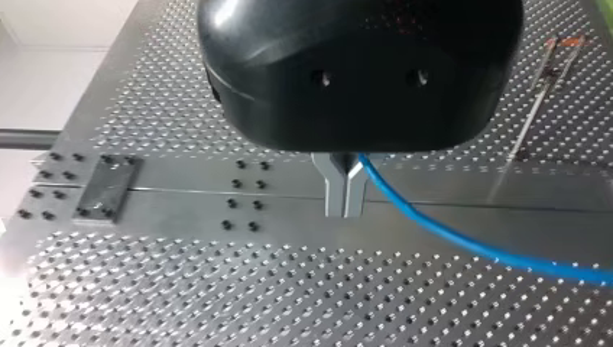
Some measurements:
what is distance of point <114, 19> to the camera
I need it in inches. 70.0 inches from the camera.
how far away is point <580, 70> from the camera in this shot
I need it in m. 0.638 meters from the camera.
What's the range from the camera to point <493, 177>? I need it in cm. Maybe 52.4 centimeters.
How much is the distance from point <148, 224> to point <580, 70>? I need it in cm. Looks like 62.8 centimeters.
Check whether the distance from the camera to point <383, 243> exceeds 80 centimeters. No
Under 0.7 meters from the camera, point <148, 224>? Yes
